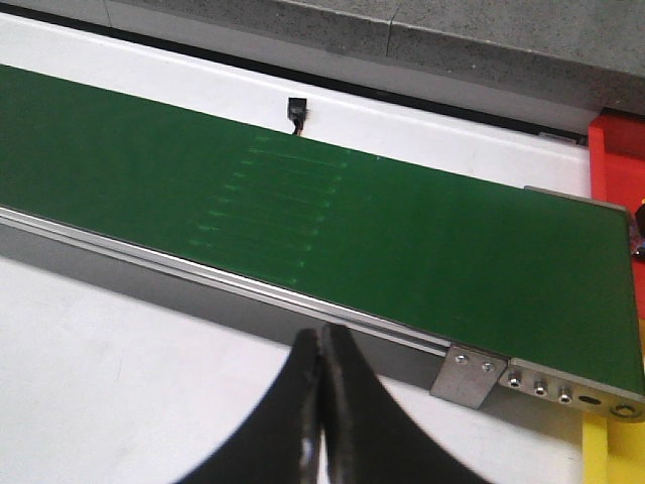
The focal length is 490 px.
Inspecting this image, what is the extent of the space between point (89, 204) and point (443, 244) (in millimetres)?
252

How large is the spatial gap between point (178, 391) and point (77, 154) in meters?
0.199

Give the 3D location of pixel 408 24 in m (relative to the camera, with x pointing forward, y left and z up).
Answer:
(0.492, -0.088, 0.202)

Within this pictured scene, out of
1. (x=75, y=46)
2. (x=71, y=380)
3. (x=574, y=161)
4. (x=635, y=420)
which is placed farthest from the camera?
(x=75, y=46)

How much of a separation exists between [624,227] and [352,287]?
20.7 cm

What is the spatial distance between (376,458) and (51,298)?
386 mm

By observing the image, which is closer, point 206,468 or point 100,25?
point 206,468

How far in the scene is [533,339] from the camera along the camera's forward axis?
0.977 feet

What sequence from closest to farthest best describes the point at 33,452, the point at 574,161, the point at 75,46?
the point at 33,452
the point at 574,161
the point at 75,46

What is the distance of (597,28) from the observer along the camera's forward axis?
19.89 inches

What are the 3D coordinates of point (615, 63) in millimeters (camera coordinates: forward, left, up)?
(462, -273, 154)

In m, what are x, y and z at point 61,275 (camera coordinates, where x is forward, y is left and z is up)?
(0.399, 0.205, -0.036)

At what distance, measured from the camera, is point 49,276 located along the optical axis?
1.309 ft

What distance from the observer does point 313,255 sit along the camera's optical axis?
33.2 cm

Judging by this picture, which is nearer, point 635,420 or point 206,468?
point 206,468

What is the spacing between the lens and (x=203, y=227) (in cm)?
34.5

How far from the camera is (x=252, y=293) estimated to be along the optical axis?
0.324 metres

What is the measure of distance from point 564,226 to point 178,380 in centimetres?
29.4

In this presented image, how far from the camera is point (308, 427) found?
77 mm

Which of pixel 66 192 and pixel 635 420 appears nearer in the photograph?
pixel 635 420

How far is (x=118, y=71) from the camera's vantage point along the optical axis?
59.1 centimetres

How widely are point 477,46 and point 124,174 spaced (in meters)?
0.345

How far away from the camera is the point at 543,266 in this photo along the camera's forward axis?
0.334 m
